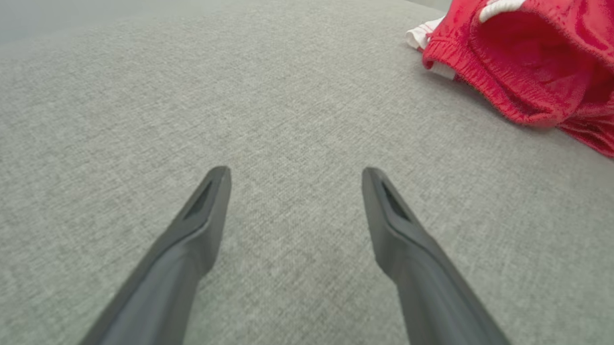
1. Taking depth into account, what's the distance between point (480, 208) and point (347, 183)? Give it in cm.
about 5.9 cm
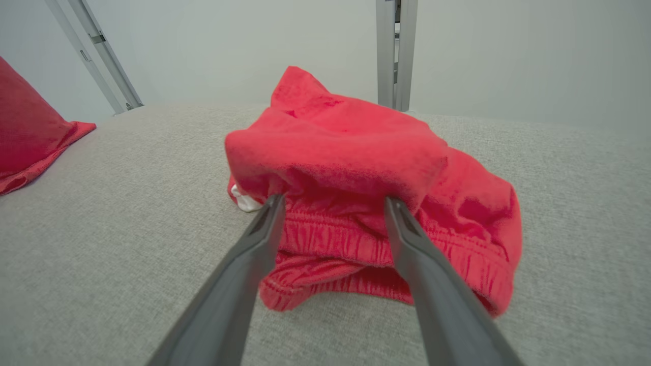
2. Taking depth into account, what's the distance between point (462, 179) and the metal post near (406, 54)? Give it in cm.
about 50.2 cm
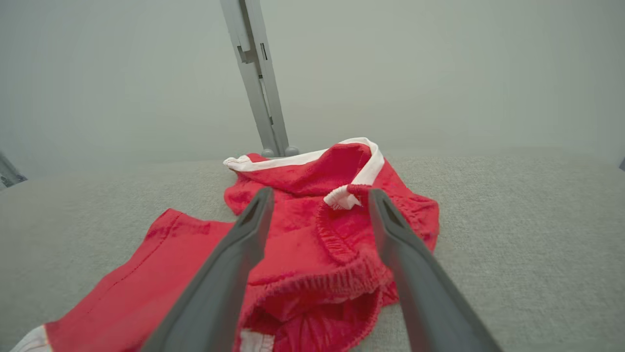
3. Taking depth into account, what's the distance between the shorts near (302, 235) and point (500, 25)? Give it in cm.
about 58.3 cm
